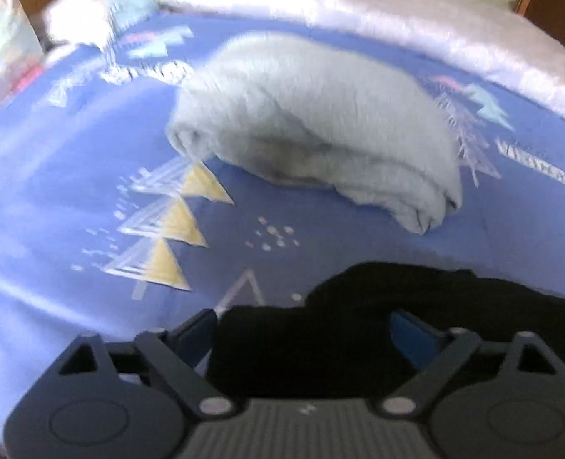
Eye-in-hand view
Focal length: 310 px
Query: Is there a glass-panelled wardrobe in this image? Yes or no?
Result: no
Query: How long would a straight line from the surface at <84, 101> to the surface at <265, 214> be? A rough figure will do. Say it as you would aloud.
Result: three hundred twenty-two millimetres
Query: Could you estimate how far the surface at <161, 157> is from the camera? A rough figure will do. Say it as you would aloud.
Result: two hundred seventy-five millimetres
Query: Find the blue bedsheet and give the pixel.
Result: <70, 188>
